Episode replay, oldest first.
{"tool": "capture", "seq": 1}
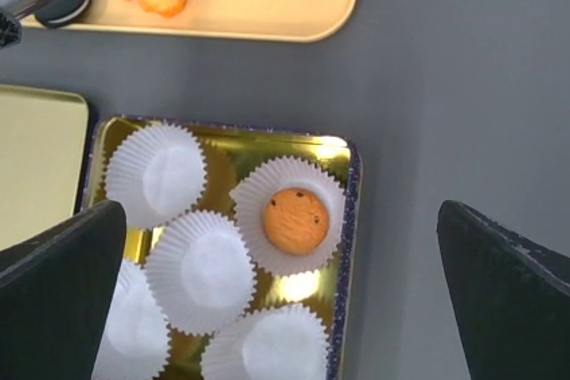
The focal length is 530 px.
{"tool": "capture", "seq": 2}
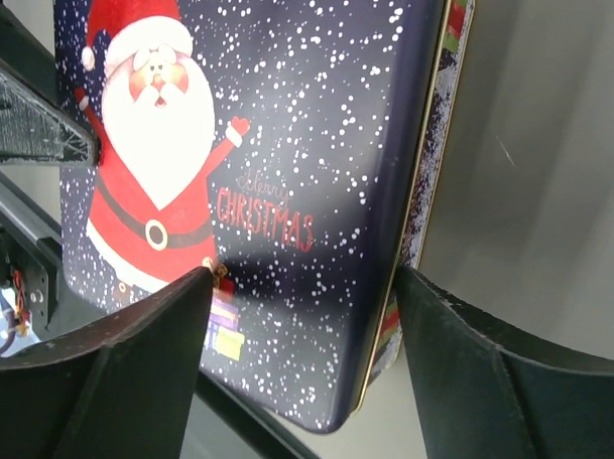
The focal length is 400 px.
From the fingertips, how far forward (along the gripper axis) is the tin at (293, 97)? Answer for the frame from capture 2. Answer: Around 21 mm forward.
